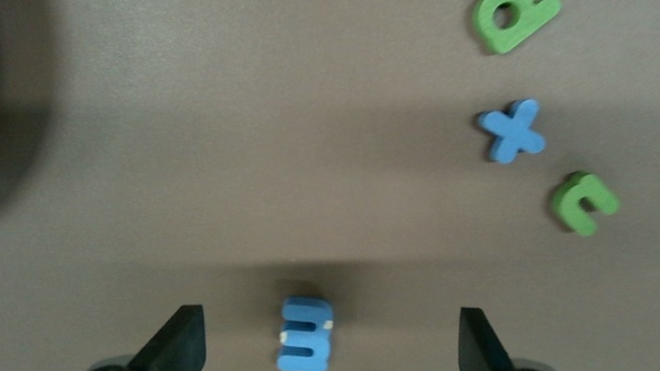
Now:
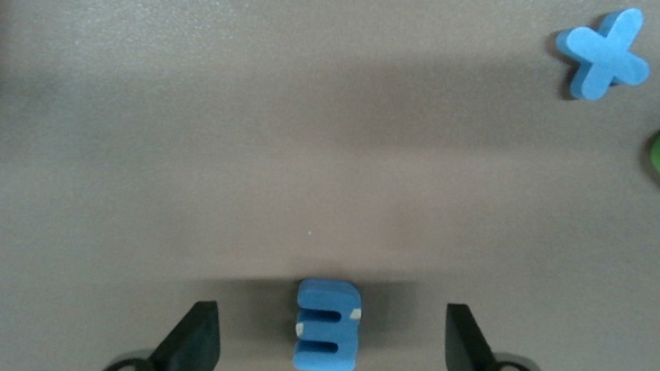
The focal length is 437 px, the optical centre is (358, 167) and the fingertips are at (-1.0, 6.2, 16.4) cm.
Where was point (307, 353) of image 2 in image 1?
[289, 357]
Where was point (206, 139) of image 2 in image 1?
[212, 161]
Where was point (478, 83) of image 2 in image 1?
[422, 143]
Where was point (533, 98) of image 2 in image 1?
[463, 159]
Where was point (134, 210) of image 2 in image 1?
[151, 219]
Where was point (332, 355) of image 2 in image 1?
[309, 359]
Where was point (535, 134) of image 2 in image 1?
[465, 185]
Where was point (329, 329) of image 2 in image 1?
[307, 337]
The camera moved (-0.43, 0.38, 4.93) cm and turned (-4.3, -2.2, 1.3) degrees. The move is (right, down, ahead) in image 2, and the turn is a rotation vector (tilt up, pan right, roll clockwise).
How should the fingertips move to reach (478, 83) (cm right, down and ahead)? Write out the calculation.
Match in image 1: (422, 143)
Lens distortion: small
With the camera's turn undone = (422, 143) rotated by (4.3, 2.2, -1.3) degrees = (439, 108)
Shift in x = 439 − 478 = -39 px
Pixels from centre = 439 − 358 = 81 px
Depth = (focal length × move right − pixels from centre × move ahead) ÷ shift = (437 × (-0.43) − 81 × 4.93) ÷ (-39) = (-187.91 − 399.33) ÷ (-39) = -587.24 ÷ (-39) = 15.1 cm
Right of the camera = (x − centre x) × depth ÷ focal length = (478 − 358) × 15.1 ÷ 437 = 4.1 cm
Down from the camera = (y − centre y) × depth ÷ focal length = (83 − 167) × 15.1 ÷ 437 = -2.9 cm
From the fingertips = (right, down, depth) − fingertips = (4.1, -2.9, 15.1) − (-1.0, 6.2, 16.4) = (5.1, -9.1, -1.3) cm
Is that point where the fingertips would close? no
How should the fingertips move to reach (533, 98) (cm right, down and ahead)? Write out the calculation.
Match in image 1: (463, 159)
Lens distortion: small
With the camera's turn undone = (463, 159) rotated by (4.3, 2.2, -1.3) degrees = (481, 123)
Shift in x = 481 − 533 = -52 px
Pixels from centre = 481 − 358 = 123 px
Depth = (focal length × move right − pixels from centre × move ahead) ÷ shift = (437 × (-0.43) − 123 × 4.93) ÷ (-52) = (-187.91 − 606.39) ÷ (-52) = -794.3 ÷ (-52) = 15.3 cm
Right of the camera = (x − centre x) × depth ÷ focal length = (533 − 358) × 15.3 ÷ 437 = 6.1 cm
Down from the camera = (y − centre y) × depth ÷ focal length = (98 − 167) × 15.3 ÷ 437 = -2.4 cm
From the fingertips = (right, down, depth) − fingertips = (6.1, -2.4, 15.3) − (-1.0, 6.2, 16.4) = (7.1, -8.6, -1.1) cm
Is that point where the fingertips would close? no
